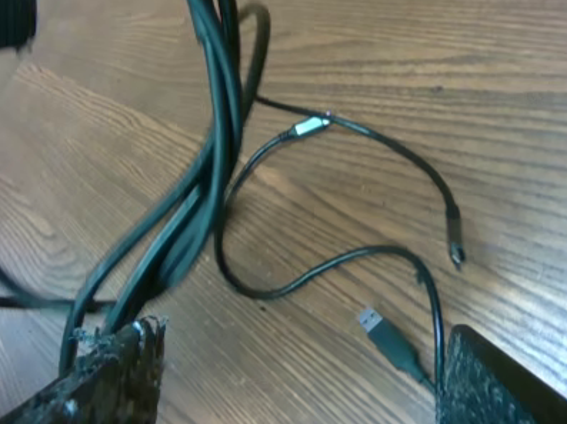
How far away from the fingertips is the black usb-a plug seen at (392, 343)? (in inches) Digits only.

6.5

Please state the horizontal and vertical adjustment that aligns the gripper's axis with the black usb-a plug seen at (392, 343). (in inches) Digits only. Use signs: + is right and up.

(1.7, -4.4)

